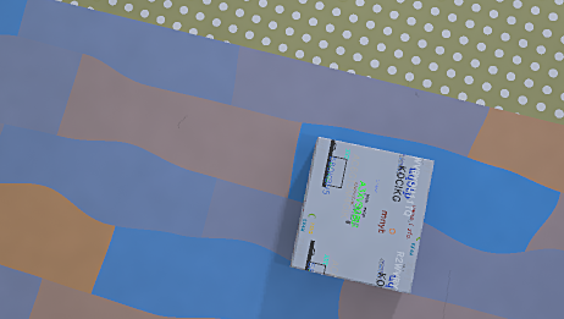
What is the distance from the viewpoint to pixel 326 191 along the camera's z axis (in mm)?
458

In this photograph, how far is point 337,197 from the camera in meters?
0.458

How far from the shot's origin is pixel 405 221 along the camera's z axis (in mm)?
457

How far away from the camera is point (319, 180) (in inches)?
18.08

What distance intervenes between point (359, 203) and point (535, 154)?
124 mm

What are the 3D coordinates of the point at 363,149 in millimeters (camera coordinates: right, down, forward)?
(50, -6, 463)

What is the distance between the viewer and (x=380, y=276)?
452 mm

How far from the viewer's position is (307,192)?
458 millimetres

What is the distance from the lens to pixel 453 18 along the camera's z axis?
504 mm

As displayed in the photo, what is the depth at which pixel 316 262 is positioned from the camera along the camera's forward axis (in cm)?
45.2

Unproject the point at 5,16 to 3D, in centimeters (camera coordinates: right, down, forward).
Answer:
(-19.2, -9.9, 49.7)

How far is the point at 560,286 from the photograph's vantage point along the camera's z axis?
479 mm

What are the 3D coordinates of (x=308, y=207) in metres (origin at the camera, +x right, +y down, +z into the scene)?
(0.016, 0.029, 0.457)
